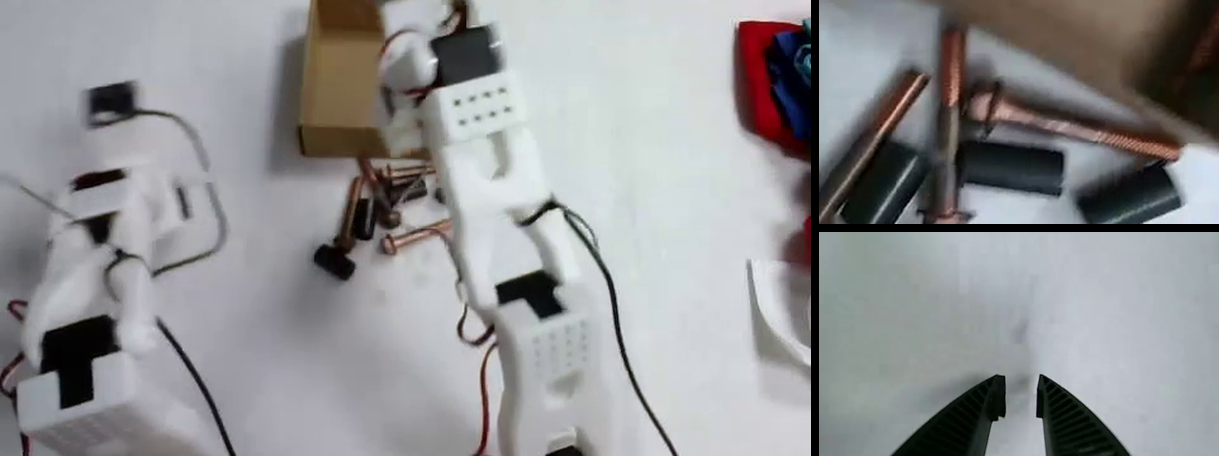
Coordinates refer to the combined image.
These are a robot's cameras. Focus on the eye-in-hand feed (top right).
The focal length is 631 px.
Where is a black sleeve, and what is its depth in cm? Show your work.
Location: (1126, 200)
Endpoints: (1083, 218), (1173, 180)
Size in the image = sqrt((1173 - 1083)**2 + (218 - 180)**2) = 98 px
Actual size ~ 3.3 cm
Depth = focal length * actual size / size in the image = 631 * 3.3 / 98 = 21.2 cm
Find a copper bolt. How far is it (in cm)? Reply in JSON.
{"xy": [1216, 27], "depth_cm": 21.1}
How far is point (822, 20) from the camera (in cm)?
22.3
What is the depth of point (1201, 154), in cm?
22.9
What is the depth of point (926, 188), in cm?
22.4
